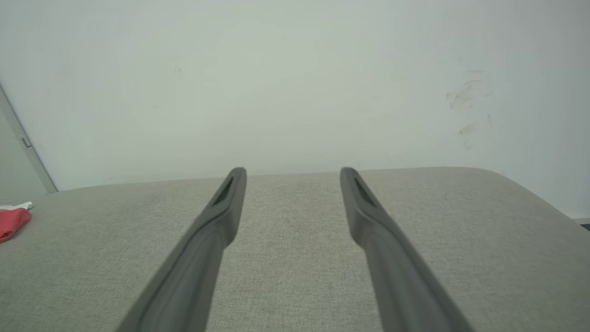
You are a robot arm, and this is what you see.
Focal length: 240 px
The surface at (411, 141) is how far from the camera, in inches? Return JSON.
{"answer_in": 25.8}
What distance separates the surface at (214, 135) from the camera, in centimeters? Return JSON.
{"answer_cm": 70.1}
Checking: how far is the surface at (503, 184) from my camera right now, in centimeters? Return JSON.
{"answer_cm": 41.6}
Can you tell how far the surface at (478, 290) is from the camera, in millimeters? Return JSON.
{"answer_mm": 237}
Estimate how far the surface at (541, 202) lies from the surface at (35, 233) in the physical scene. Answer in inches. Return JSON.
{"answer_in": 34.2}
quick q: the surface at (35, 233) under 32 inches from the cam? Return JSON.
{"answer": true}
